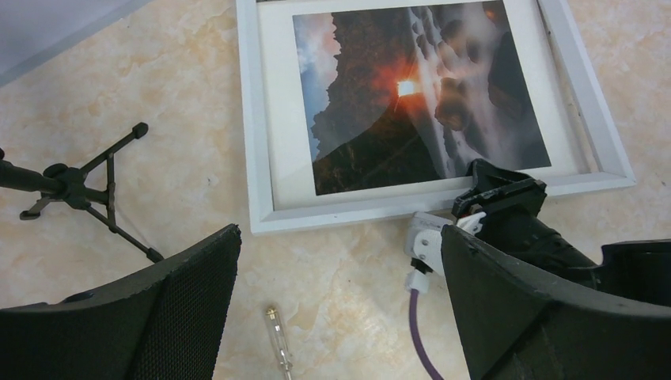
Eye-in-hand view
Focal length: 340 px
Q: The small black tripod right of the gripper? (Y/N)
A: N.
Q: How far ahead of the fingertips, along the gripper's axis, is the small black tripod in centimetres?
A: 12.9 cm.
